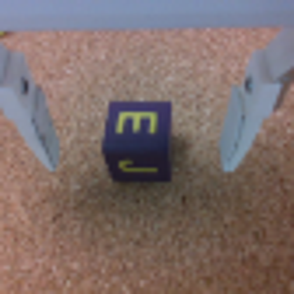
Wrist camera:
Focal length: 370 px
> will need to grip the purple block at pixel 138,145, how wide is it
It measures about 3.2 cm.
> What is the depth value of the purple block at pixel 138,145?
I'd estimate 18.3 cm.
